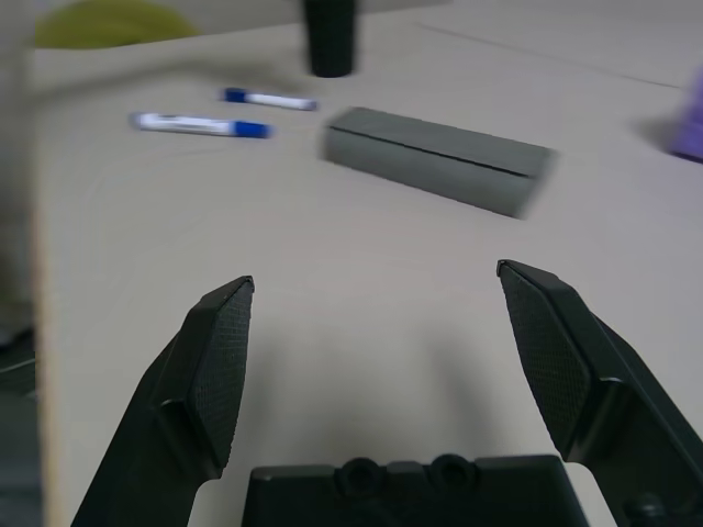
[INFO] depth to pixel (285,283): 24 centimetres
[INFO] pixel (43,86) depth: 46 centimetres
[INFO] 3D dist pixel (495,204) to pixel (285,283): 15 centimetres
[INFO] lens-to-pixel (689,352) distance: 21 centimetres
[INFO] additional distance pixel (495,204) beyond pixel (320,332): 6 centimetres
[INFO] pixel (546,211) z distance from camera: 30 centimetres
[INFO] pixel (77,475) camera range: 16 centimetres
